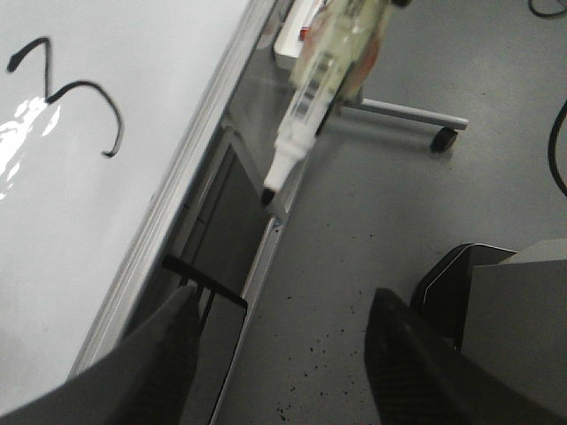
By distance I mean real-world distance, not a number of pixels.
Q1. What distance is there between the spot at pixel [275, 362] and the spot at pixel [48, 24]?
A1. They're about 0.907 m apart.

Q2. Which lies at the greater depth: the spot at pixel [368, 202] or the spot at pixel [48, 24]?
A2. My answer is the spot at pixel [368, 202].

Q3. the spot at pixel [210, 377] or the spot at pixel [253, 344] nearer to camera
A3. Should be the spot at pixel [210, 377].

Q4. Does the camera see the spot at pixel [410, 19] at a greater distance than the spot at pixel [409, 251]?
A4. Yes

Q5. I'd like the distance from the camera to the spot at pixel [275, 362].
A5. Its depth is about 1.007 m.

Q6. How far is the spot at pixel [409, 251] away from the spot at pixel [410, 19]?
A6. It comes to 0.725 m.

